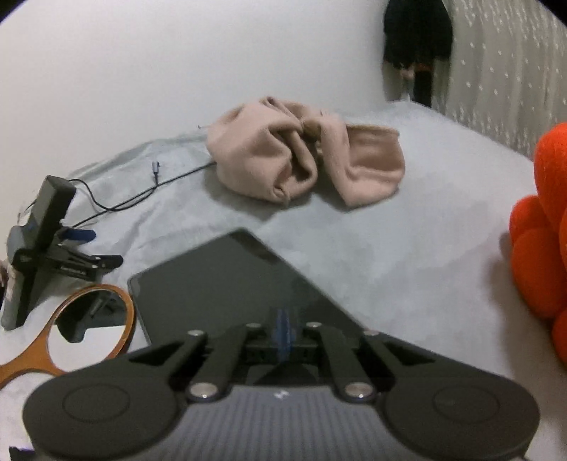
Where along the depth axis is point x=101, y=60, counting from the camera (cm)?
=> About 71.0 centimetres from the camera.
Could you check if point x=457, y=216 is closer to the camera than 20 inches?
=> yes
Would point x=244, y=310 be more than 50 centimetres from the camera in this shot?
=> no
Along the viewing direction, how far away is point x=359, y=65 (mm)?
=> Its depth is about 1547 millimetres.
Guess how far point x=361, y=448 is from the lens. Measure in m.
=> It's 0.043 metres away.
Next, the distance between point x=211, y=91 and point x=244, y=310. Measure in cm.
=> Looks like 128.2 centimetres.
